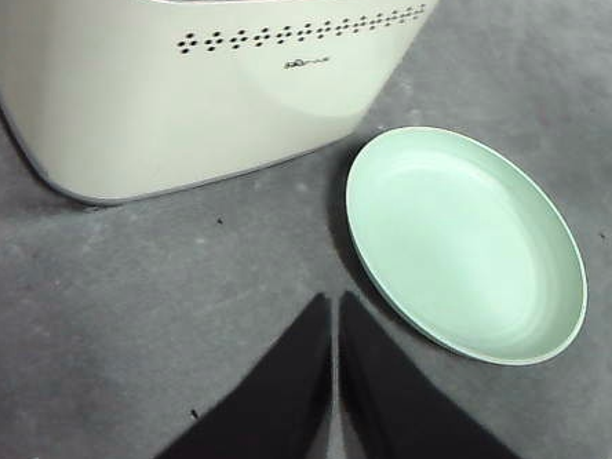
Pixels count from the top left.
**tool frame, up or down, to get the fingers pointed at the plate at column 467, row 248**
down

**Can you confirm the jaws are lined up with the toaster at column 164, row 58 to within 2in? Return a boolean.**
false

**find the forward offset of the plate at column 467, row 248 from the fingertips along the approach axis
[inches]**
12.9in

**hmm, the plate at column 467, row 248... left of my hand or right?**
right

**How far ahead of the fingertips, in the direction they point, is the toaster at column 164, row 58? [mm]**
183mm

